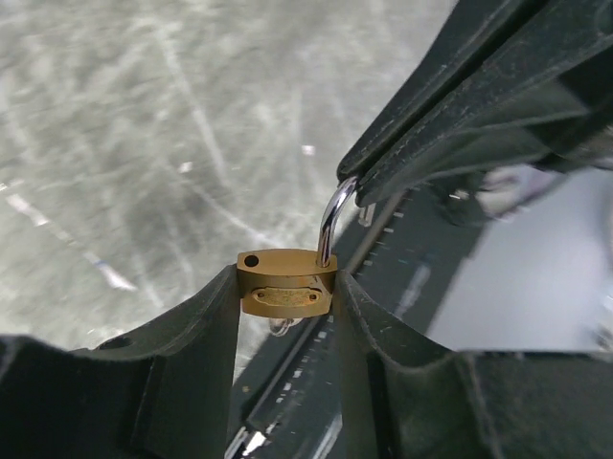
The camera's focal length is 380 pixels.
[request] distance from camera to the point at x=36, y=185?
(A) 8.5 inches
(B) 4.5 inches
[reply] (A) 8.5 inches
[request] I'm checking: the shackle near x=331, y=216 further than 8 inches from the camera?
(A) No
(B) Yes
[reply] (A) No
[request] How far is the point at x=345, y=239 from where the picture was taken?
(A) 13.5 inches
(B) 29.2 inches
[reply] (A) 13.5 inches
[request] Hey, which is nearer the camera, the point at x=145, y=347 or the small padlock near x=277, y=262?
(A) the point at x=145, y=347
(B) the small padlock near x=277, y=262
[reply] (A) the point at x=145, y=347
